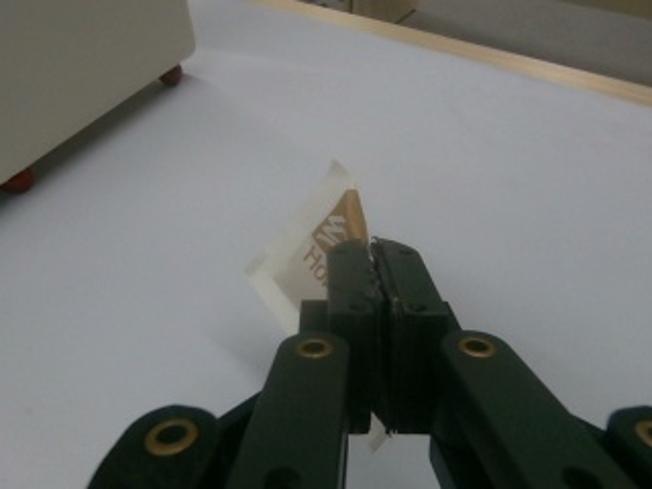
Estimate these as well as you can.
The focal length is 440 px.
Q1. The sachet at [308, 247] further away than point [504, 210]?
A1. No

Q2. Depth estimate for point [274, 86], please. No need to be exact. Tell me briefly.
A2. 302 millimeters, roughly.

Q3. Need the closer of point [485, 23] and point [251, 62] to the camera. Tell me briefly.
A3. Point [251, 62], by the look of it.

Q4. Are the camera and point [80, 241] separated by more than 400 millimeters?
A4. No

